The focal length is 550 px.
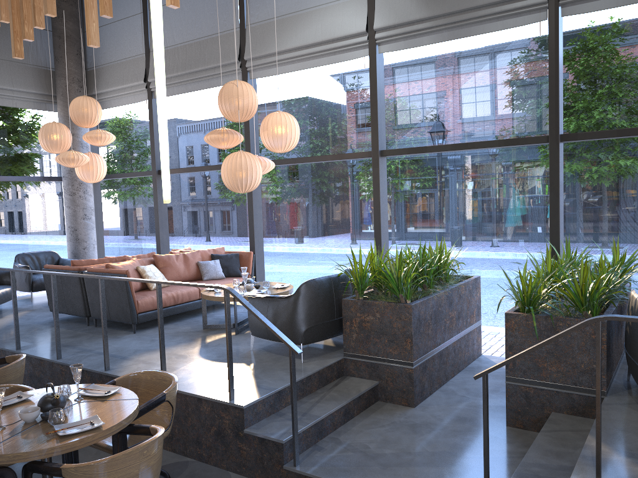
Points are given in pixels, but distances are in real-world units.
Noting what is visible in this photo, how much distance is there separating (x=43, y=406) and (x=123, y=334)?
9.99 feet

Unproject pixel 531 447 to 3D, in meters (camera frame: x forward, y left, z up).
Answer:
(3.55, -1.37, -1.34)

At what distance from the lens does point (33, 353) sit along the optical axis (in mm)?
5634

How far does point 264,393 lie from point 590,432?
224 centimetres

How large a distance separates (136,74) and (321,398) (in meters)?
6.82

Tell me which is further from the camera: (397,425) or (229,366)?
(397,425)

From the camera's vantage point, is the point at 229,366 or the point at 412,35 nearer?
the point at 229,366

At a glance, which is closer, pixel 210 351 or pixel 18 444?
pixel 18 444

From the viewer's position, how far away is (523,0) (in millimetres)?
5702

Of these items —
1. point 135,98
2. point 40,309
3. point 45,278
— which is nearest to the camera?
point 45,278

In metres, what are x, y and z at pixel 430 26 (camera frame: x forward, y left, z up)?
(6.26, -1.26, 2.41)

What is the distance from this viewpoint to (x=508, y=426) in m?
4.31

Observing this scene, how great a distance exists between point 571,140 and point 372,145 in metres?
2.27

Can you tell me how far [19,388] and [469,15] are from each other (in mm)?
5544

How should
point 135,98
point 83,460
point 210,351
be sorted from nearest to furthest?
point 83,460, point 210,351, point 135,98

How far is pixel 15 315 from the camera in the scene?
5.77m

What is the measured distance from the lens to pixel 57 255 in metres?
9.65

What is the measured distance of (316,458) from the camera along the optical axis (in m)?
3.89

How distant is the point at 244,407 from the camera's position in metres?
3.98

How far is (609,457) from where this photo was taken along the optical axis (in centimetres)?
302

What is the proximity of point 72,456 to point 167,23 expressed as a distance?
6956 mm

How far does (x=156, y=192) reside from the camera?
9.13 m

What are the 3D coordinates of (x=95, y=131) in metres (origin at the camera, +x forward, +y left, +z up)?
(8.18, 3.32, 1.59)
